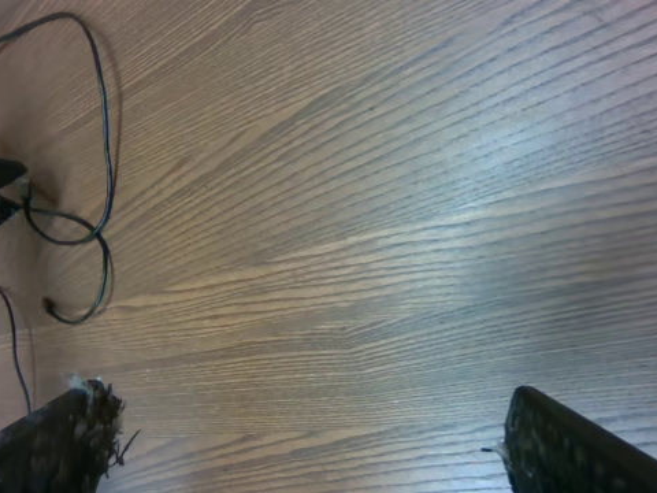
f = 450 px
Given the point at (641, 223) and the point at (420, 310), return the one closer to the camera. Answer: point at (641, 223)
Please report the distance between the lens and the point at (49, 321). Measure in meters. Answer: 0.562
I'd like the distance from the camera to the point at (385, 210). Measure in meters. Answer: 0.357
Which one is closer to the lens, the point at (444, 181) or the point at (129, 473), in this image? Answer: point at (444, 181)
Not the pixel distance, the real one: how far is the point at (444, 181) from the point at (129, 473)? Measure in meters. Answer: 0.503
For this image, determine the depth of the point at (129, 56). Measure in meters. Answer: 0.452
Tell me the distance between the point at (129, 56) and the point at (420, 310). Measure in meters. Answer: 0.386
